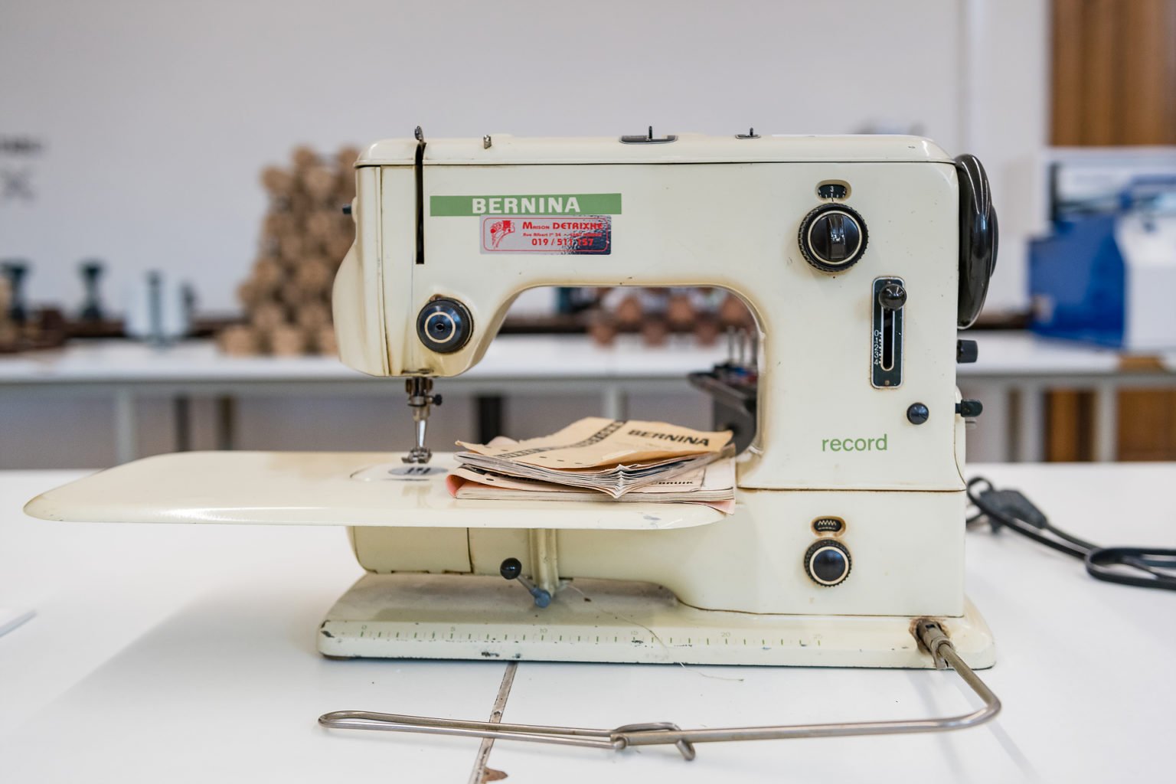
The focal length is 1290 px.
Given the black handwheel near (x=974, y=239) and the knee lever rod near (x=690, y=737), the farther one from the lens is the black handwheel.
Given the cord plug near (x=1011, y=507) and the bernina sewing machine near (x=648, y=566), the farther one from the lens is the cord plug.
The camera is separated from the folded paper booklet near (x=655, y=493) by 727 millimeters.
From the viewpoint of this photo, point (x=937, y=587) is 763 millimeters away.
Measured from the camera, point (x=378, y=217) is 789 millimeters away.
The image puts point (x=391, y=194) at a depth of 787 millimeters.
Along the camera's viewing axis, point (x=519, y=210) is 777 millimeters out.
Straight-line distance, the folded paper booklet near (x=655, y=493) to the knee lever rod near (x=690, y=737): 145 millimeters.
